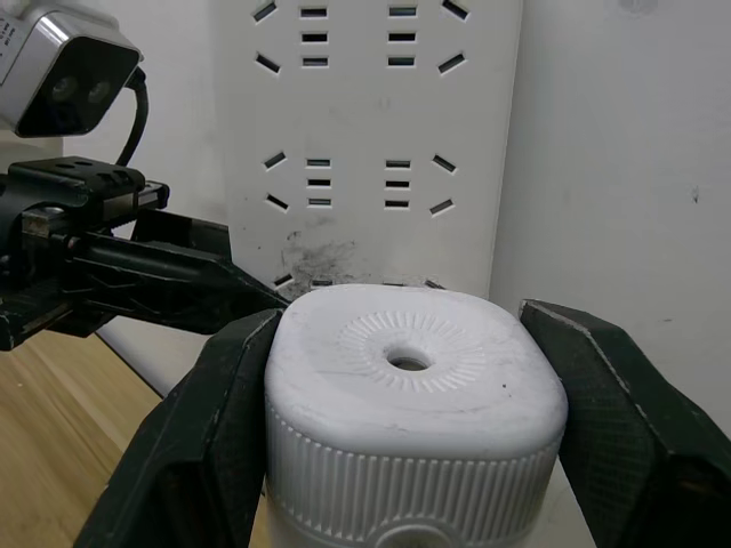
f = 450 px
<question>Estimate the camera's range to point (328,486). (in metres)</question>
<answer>~0.068 m</answer>
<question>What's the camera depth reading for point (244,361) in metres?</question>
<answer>~0.074 m</answer>
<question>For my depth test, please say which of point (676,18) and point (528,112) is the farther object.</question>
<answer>point (528,112)</answer>
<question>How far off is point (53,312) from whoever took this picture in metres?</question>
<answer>~0.135 m</answer>
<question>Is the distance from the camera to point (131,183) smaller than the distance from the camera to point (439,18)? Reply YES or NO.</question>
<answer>NO</answer>
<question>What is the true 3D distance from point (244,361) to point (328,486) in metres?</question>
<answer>~0.024 m</answer>
